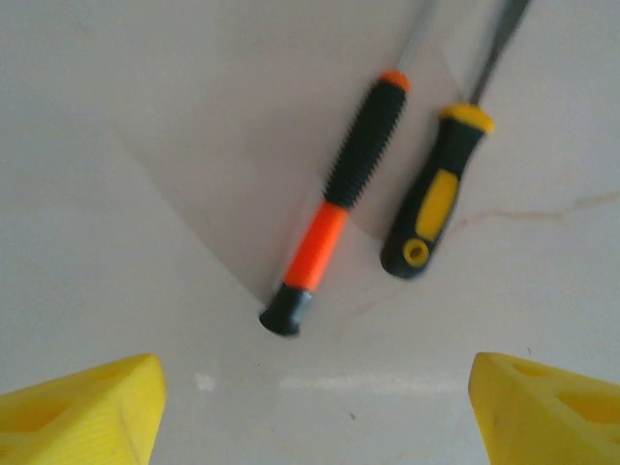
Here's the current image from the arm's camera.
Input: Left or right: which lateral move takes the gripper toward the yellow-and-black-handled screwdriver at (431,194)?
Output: Right
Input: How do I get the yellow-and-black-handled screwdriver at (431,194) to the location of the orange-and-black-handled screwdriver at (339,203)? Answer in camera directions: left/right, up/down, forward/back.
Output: 3.0cm to the left, then 0.3cm down, then 0.2cm forward
